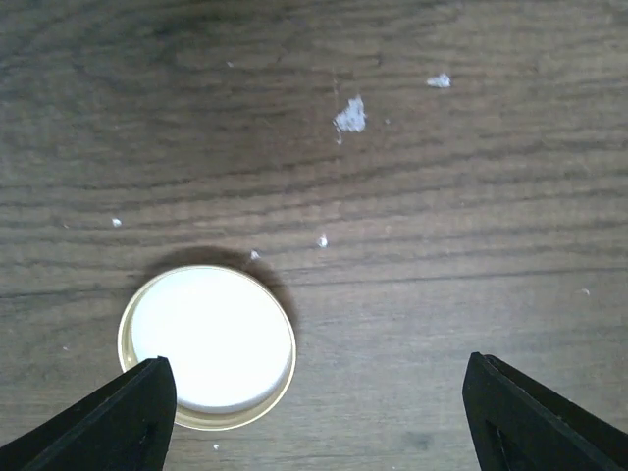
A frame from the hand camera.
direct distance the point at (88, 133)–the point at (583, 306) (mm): 255
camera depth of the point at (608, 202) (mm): 182
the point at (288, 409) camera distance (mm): 202
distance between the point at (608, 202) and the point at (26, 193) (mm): 280
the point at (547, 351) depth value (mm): 196
